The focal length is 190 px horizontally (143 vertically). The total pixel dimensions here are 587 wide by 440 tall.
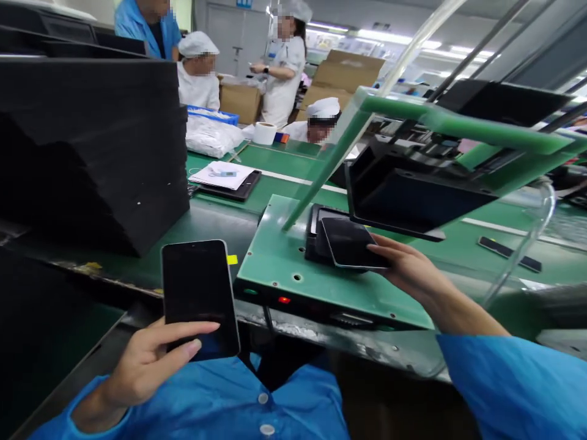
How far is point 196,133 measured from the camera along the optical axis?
69.9 cm

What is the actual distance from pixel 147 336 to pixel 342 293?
0.270 meters

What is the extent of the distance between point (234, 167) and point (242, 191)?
0.180 meters

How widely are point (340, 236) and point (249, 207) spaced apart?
313mm

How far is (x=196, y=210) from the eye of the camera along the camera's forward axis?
50.1cm

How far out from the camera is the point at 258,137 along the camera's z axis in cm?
102.9

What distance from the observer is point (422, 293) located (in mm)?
293

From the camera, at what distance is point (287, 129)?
140.3 cm

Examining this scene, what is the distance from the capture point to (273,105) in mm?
1814

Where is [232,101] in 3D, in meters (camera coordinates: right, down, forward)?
(-0.518, -1.331, 1.539)

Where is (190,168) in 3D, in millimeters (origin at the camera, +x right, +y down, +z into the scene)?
(-376, -252, 634)

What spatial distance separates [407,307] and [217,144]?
2.725 ft

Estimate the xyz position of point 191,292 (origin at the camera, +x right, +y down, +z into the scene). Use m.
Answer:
(-0.114, 0.109, 0.193)

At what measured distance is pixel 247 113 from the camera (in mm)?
1674

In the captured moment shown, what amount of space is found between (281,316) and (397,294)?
0.670 ft

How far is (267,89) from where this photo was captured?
175.1cm

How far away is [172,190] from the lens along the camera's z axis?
353mm

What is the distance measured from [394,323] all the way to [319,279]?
15.3 centimetres
